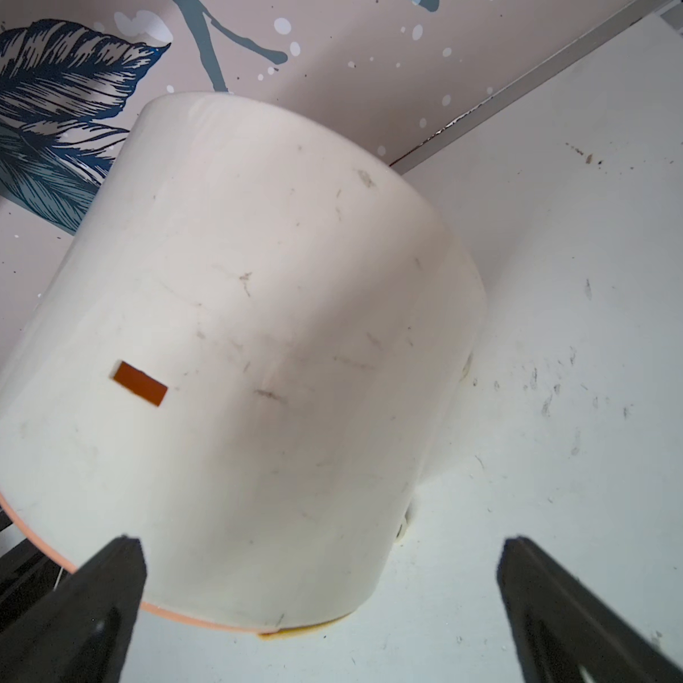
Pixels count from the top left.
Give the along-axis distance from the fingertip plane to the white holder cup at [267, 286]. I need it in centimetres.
6.9
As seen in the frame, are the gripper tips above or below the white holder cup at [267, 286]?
below
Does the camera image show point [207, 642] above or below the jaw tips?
below
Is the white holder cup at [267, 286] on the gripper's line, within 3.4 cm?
no
